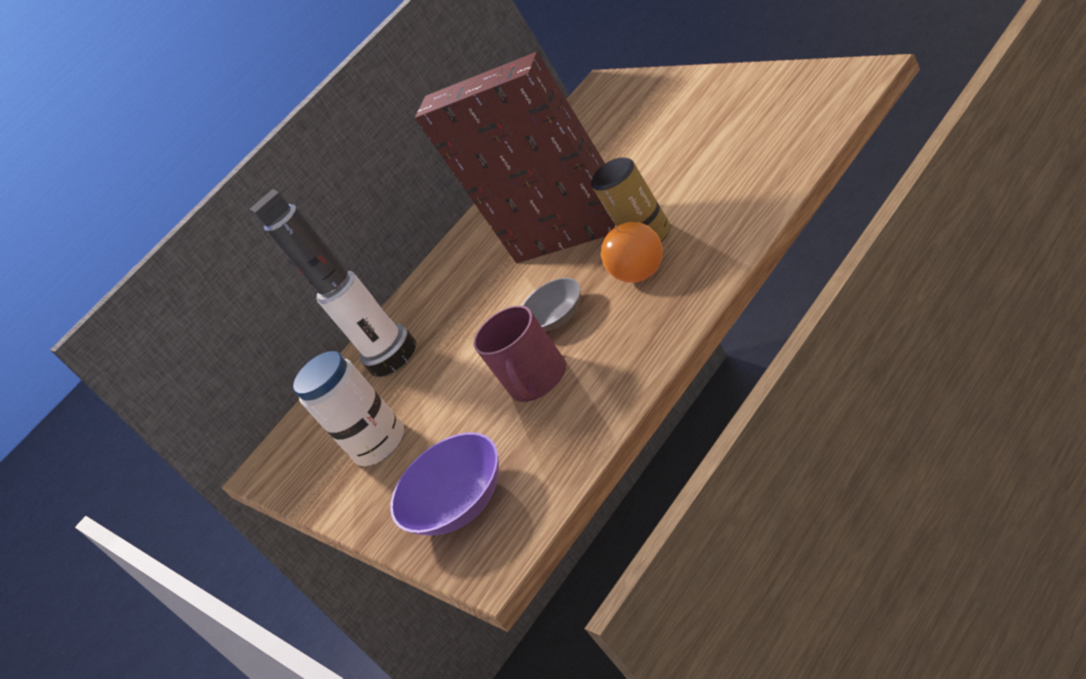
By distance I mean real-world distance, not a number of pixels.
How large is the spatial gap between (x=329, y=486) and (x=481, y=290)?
38.2 centimetres

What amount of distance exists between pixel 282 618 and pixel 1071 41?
2133 millimetres

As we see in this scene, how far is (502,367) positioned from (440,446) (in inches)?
4.98

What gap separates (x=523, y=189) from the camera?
177.7cm

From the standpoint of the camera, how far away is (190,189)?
4.675 m

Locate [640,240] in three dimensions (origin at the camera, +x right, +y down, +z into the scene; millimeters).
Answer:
(129, -130, 1632)

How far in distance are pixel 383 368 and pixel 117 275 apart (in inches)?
119.30

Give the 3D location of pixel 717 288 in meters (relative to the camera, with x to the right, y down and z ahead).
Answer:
(0.223, -0.065, 1.581)

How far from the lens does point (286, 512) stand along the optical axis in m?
1.720

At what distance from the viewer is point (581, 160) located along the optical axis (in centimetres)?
171.9

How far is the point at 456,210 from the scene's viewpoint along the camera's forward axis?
7.278 ft

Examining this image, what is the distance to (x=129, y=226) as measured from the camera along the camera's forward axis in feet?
14.897

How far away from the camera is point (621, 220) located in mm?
1694

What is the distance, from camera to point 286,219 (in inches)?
66.64

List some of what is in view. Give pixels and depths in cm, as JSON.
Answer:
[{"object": "can", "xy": [308, 251], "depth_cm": 172.1}, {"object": "mug", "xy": [523, 358], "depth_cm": 157.2}]

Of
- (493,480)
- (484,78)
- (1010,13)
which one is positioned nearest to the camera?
(493,480)

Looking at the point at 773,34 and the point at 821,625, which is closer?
the point at 821,625

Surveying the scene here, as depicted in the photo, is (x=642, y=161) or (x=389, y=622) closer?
(x=642, y=161)
